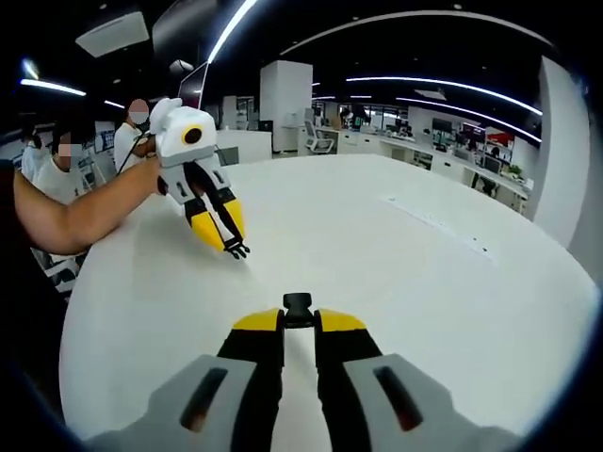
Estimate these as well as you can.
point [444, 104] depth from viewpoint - 346 centimetres.
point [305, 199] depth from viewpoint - 38 centimetres.
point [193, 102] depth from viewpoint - 59 centimetres.
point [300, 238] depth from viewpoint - 26 centimetres.
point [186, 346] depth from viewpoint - 12 centimetres.
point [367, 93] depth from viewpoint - 445 centimetres.
